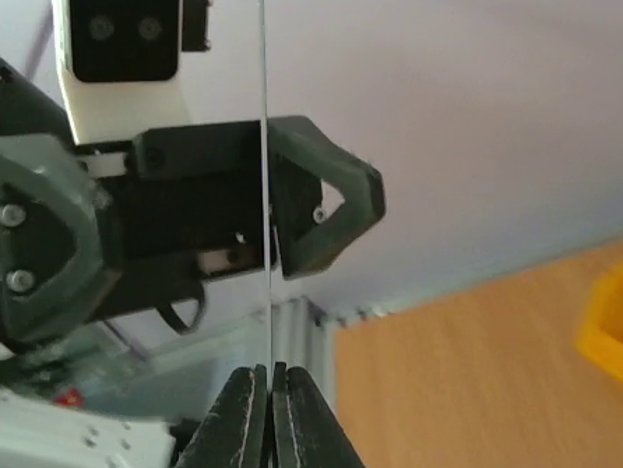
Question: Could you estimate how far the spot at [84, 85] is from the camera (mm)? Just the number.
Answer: 197

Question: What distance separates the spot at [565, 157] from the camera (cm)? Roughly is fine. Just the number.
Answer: 63

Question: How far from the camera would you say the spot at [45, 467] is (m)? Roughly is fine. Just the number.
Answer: 0.42

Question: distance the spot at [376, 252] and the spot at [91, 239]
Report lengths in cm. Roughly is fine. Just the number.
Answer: 62

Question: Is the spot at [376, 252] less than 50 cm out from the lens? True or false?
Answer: false

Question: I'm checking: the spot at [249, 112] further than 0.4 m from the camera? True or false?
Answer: true

